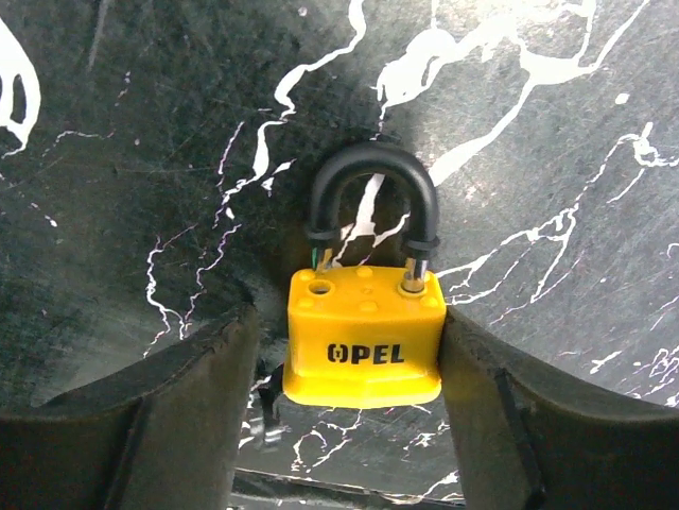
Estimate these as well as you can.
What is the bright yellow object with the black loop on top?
A padlock

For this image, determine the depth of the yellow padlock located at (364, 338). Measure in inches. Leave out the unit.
4.9

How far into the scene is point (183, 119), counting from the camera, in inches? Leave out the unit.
4.3

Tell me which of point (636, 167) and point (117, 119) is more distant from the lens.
point (636, 167)

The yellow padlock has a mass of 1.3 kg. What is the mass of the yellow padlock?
The yellow padlock has a mass of 1.3 kg.

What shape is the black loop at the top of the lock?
An upside-down U

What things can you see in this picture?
A yellow padlock with a black shackle, two dark gripper fingers, and a black surface with white marble-like veins.

